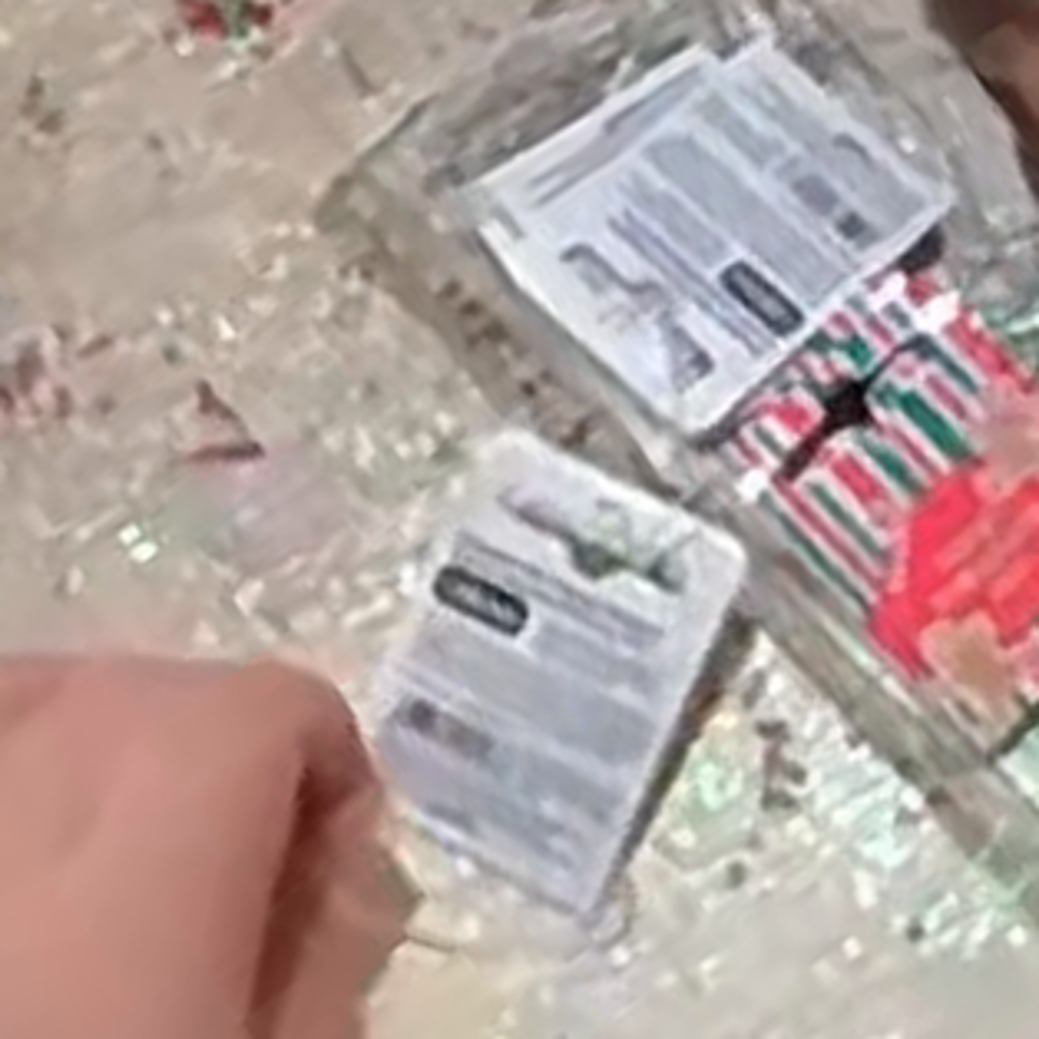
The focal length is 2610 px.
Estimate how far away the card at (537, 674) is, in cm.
38.5
